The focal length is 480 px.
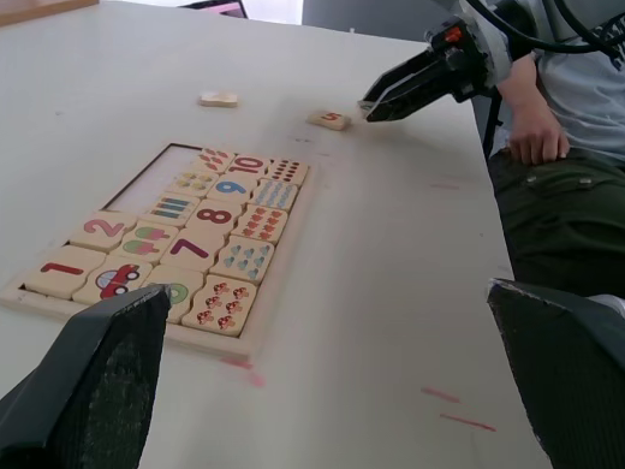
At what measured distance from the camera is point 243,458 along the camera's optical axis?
0.557 feet

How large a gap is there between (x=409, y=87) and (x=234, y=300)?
270 mm

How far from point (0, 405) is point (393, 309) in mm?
207

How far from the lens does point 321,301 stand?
24.6 cm

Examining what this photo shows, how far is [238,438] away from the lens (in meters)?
0.176

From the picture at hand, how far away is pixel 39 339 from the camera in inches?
7.95

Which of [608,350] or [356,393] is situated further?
[356,393]

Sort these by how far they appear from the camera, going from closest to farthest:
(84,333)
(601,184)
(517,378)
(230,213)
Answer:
(84,333)
(517,378)
(230,213)
(601,184)

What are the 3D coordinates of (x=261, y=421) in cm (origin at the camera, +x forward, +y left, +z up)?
(18.3, 2.0, -7.3)

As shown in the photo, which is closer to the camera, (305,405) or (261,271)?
(305,405)

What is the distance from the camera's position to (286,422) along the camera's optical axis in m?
0.184

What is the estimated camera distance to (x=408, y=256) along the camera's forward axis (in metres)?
0.288

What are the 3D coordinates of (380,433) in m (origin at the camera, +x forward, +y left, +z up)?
(0.185, -0.027, -0.078)

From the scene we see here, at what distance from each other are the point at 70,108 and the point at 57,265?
0.773ft

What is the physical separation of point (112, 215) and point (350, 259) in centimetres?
14.6

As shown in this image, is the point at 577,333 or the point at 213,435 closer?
the point at 577,333

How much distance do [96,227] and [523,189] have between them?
2.630ft

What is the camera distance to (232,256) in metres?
0.263

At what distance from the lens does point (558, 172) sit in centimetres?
86.6

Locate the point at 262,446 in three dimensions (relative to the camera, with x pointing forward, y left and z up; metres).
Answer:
(0.175, 0.019, -0.080)

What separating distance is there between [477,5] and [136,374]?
385mm

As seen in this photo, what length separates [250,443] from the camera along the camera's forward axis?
175 mm

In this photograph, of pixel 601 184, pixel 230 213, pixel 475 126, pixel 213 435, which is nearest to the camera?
pixel 213 435
